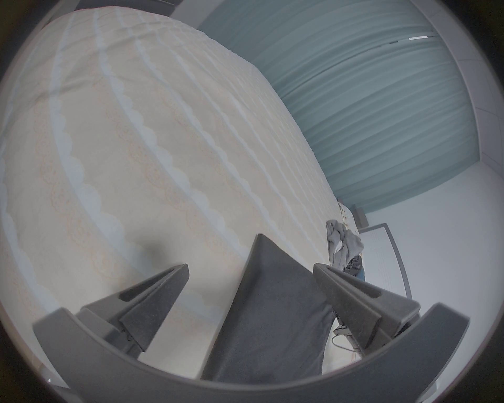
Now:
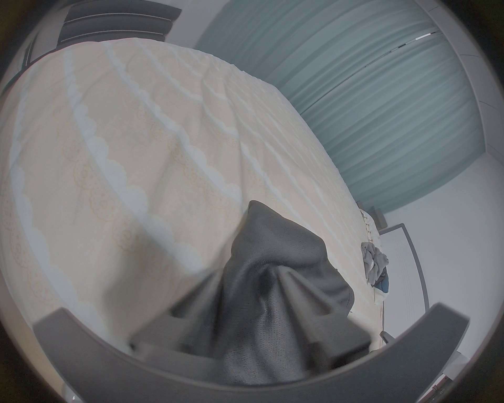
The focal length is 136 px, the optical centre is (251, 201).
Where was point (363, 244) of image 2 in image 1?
[330, 221]
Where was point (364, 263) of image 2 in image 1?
[329, 242]
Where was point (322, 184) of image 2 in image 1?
[258, 114]
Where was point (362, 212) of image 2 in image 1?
[340, 204]
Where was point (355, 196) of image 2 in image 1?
[335, 190]
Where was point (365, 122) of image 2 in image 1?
[350, 110]
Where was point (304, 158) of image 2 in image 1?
[238, 86]
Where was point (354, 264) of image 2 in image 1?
[301, 223]
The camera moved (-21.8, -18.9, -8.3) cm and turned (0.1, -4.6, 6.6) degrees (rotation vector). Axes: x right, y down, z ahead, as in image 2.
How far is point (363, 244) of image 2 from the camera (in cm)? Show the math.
In image 1: (330, 221)
Lens distortion: too large to triangulate
Estimated depth ≈ 59.1 cm
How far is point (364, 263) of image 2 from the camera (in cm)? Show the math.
In image 1: (329, 242)
Lens distortion: too large to triangulate
Estimated depth ≈ 51.6 cm
